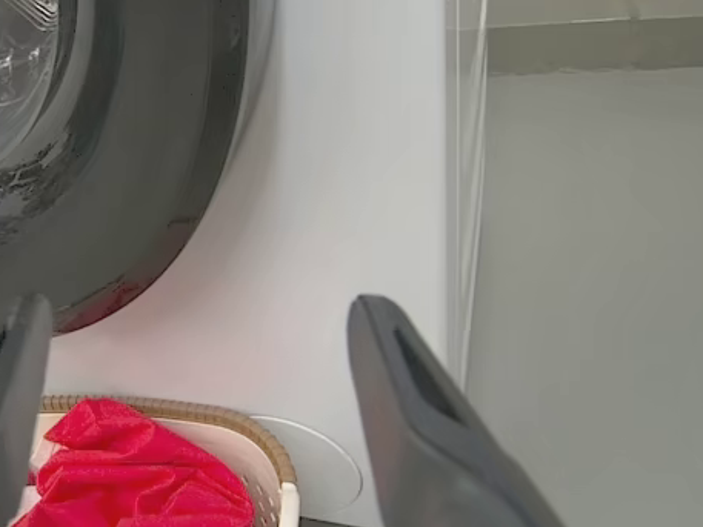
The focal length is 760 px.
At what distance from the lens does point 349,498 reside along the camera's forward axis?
531 millimetres

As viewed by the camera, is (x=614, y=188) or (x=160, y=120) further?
(x=614, y=188)

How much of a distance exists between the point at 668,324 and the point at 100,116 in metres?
0.52

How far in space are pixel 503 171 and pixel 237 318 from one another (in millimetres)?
523

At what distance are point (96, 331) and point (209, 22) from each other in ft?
0.88

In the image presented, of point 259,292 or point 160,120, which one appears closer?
point 160,120

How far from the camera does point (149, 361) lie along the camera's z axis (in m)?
0.50

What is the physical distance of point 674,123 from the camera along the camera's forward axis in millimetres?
938

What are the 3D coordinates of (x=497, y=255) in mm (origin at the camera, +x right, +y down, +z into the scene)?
(136, -10, 782)

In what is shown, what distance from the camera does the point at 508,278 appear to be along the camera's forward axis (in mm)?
760

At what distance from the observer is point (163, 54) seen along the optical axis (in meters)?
0.31

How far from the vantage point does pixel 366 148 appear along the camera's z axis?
0.36 m

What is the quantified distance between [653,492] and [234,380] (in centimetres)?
29.4

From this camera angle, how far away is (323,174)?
371 mm

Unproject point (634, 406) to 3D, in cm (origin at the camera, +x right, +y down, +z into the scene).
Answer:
(20.4, 10.4, 63.4)

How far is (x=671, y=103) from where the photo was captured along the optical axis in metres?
0.97

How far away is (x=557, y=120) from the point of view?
974 mm

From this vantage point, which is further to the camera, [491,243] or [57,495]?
[491,243]

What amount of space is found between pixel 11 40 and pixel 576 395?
494mm

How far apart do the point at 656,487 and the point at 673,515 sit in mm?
21

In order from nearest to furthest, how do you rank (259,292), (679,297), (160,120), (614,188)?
(160,120)
(259,292)
(679,297)
(614,188)

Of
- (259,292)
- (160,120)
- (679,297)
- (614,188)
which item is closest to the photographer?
(160,120)

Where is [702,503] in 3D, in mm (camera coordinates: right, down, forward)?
(222, 154, 567)
